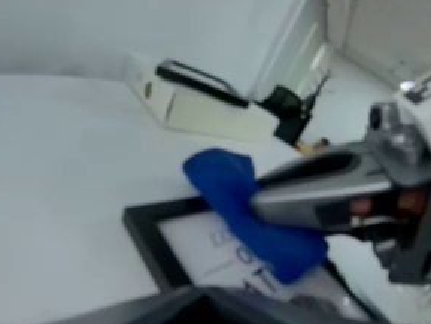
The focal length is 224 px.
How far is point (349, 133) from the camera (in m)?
3.853
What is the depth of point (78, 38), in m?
0.429
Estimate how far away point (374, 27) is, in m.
2.526
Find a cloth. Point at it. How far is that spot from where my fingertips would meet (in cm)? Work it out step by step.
Where the fingertips would meet: at (216, 279), depth ≈ 11.0 cm
Cloth: at (237, 201), depth ≈ 17.9 cm
Ahead = object depth - fingertip depth = 17.9 - 11.0 = 6.9 cm
Right of the fingertips ≈ 2.2 cm
Down from the fingertips ≈ -3.3 cm
Straight-line distance = √(ahead² + right² + down²) = √(6.9² + 2.2² + (-3.3)²) = 8.0 cm
